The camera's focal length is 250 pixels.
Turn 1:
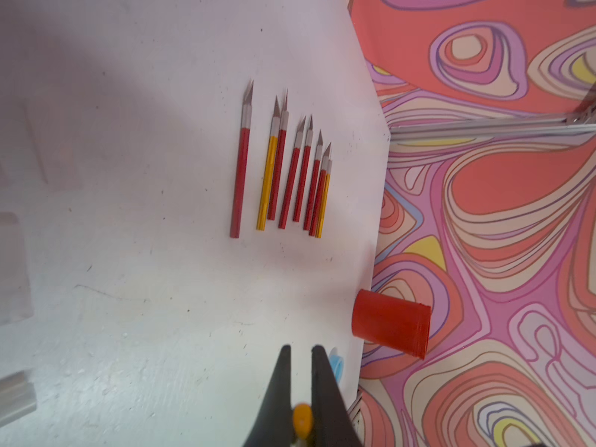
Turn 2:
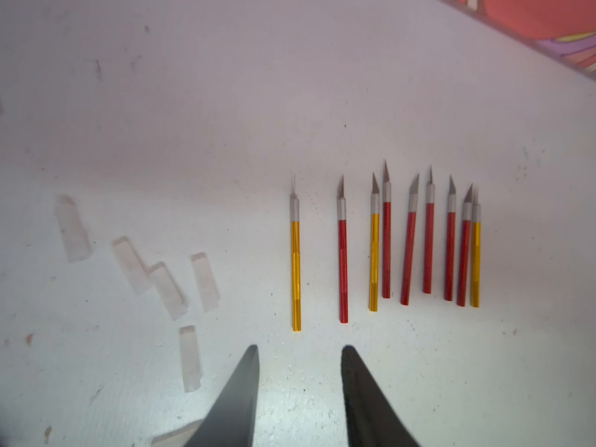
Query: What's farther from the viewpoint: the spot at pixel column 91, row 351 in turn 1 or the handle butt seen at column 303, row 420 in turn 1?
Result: The spot at pixel column 91, row 351 in turn 1 is more distant.
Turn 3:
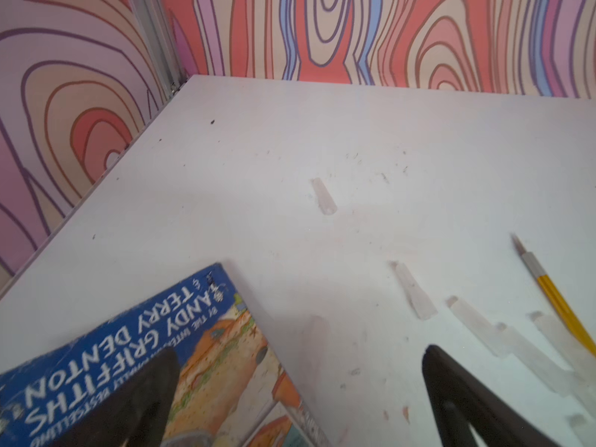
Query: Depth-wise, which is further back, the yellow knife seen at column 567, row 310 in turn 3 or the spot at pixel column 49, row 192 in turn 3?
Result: The spot at pixel column 49, row 192 in turn 3.
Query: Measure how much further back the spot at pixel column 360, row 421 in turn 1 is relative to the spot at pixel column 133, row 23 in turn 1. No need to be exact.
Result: Approximately 54cm.
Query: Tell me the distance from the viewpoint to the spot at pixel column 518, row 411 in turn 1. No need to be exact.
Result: Somewhere near 55cm.
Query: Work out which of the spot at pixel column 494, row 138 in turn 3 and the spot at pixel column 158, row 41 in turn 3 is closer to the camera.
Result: The spot at pixel column 494, row 138 in turn 3 is closest.
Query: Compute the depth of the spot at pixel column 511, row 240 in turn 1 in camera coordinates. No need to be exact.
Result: Close to 61cm.
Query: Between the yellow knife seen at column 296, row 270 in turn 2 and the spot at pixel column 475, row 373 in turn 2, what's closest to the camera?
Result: The yellow knife seen at column 296, row 270 in turn 2 is nearer.
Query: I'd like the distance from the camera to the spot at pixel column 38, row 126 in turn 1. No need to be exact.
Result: 12cm from the camera.
